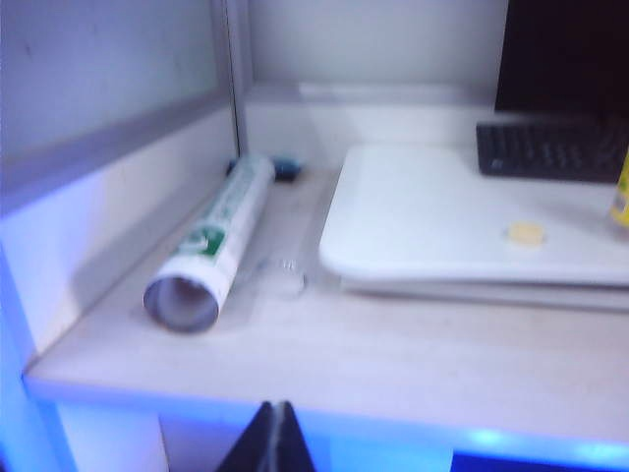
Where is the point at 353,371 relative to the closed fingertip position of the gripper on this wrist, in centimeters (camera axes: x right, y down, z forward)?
(3.5, 7.5, 28.2)

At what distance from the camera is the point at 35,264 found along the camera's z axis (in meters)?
0.38

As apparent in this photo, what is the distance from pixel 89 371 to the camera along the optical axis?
373mm

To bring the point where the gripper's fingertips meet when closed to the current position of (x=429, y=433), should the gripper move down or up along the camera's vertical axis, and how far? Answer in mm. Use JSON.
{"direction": "down", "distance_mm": 107}

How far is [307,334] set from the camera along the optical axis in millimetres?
420

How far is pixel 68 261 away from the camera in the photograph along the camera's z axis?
415mm

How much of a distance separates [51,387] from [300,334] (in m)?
0.21

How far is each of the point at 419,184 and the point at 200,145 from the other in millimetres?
348

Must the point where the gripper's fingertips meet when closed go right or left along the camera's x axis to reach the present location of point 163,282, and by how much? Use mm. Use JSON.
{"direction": "left", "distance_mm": 133}

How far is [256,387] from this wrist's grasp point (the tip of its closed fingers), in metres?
0.28

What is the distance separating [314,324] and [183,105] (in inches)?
15.83

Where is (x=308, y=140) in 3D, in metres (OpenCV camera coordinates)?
(-0.029, -0.192, 0.880)

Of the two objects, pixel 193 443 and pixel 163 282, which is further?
pixel 193 443

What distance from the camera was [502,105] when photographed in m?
0.72

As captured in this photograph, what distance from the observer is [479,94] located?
31.37 inches

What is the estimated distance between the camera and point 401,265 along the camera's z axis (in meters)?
0.43

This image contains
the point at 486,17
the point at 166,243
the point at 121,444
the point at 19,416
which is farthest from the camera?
the point at 486,17

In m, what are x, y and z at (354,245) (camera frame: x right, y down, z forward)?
(0.033, 0.009, 0.466)

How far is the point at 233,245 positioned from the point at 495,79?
1.938 feet

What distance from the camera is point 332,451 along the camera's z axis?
1.949ft

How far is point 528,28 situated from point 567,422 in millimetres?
576

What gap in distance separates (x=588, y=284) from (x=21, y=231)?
0.51 metres

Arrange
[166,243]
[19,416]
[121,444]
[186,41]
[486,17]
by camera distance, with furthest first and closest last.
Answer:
[486,17] > [186,41] > [166,243] > [121,444] > [19,416]

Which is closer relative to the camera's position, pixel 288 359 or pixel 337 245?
pixel 288 359

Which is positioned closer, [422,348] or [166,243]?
[422,348]

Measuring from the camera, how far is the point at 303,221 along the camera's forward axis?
66.1cm

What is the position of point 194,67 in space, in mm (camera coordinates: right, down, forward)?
(-202, -266, 703)
